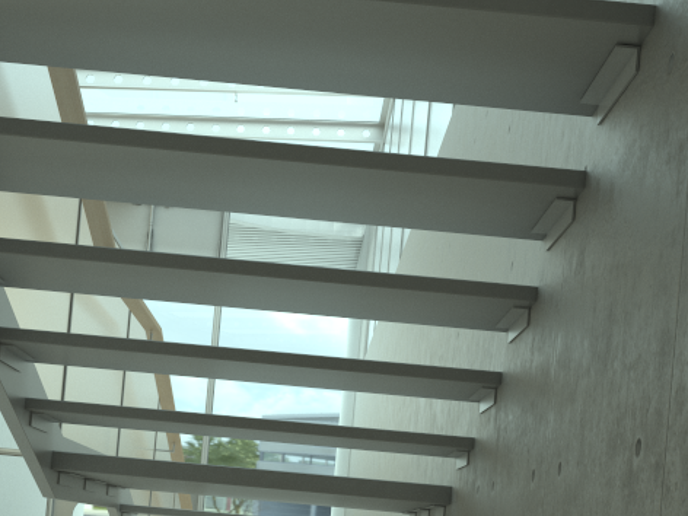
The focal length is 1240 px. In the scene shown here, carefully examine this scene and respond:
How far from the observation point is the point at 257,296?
352cm

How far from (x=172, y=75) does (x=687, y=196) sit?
1.25 metres

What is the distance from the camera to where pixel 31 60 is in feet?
9.22

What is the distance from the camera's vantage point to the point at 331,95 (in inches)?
544

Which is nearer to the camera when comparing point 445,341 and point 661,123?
point 661,123

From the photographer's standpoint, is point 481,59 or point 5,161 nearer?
point 481,59

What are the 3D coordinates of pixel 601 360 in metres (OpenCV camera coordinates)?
(0.50, 0.20, 2.44)

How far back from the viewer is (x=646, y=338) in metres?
2.13

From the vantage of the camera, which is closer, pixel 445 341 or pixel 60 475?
pixel 60 475

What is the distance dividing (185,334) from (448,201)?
545 inches

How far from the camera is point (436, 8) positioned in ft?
7.84

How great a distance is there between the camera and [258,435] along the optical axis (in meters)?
4.33

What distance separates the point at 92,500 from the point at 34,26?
331 centimetres

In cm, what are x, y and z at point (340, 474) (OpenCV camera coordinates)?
(-5, 286, 1627)

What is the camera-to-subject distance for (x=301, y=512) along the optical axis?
16.1 m

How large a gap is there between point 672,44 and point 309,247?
48.3 feet

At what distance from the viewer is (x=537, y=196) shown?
114 inches

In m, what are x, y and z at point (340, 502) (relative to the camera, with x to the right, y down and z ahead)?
(-0.01, 1.08, 5.44)

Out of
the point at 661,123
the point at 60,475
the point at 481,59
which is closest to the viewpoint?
the point at 661,123

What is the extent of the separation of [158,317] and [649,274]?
1482cm

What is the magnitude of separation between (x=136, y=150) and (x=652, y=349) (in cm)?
129

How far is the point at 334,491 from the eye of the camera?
15.1 ft

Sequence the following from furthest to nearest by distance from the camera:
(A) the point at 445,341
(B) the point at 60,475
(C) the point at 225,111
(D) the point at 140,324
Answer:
(C) the point at 225,111 → (D) the point at 140,324 → (A) the point at 445,341 → (B) the point at 60,475
